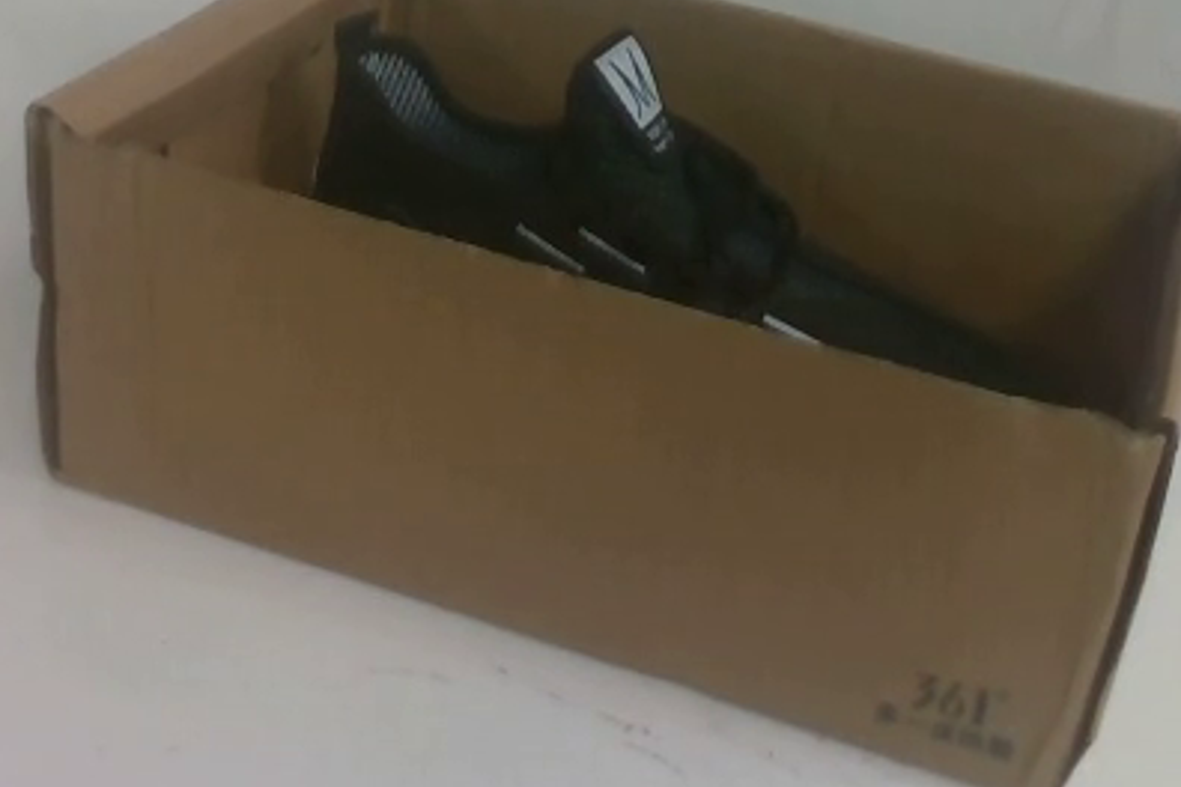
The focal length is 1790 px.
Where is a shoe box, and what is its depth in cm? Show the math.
Pixel: (571, 481)
Edge pixels: (27, 146), (1175, 444)
Size in pixels = sqrt((1175 - 27)**2 + (444 - 146)**2) = 1186 px
Physical size ~ 31.5 cm
Depth = focal length * physical size / size in pixels = 1790 * 31.5 / 1186 = 47.5 cm
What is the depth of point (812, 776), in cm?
48.6
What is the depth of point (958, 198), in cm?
64.8
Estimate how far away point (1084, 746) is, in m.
0.476
